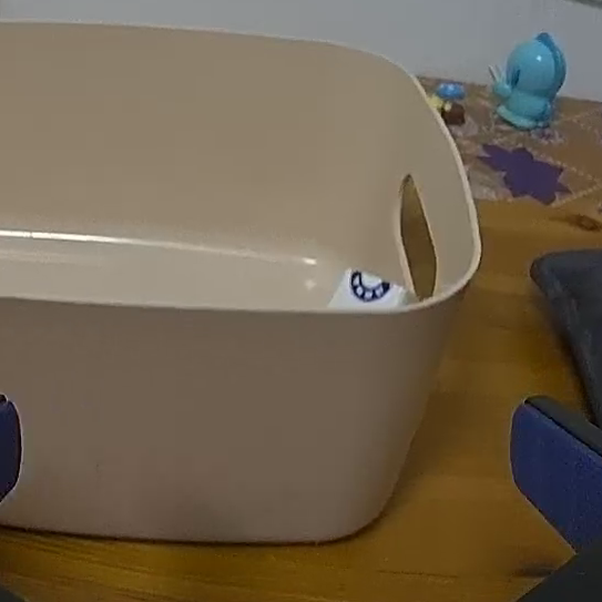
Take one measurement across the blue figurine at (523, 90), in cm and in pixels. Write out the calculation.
Physical span ≈ 7.4 cm
Edges: (513, 124), (543, 32)
Apparent span = √((543 − 513)² + (124 − 32)²) = 97 px
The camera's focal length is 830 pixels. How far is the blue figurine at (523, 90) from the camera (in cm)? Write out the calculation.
Depth = focal length × physical span / apparent span = 830 × 7.4 / 97 = 63.3 cm
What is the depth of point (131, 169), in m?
0.409
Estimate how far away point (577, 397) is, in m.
0.362
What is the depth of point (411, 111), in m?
0.342
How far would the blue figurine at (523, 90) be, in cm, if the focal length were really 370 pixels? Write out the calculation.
Depth = focal length × physical span / apparent span = 370 × 7.4 / 97 = 28.2 cm
